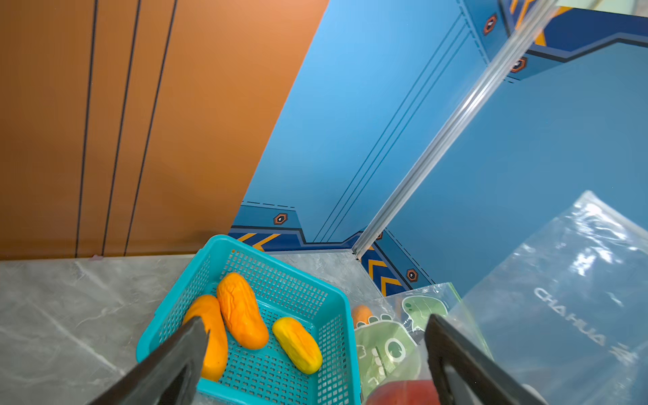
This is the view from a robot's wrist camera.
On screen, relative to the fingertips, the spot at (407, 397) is lower.
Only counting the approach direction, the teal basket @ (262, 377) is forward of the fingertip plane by 178 mm.
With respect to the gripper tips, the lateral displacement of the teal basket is 104 mm to the left.
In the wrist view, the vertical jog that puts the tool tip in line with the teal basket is 389 mm down.
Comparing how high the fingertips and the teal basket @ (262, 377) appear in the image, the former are higher.
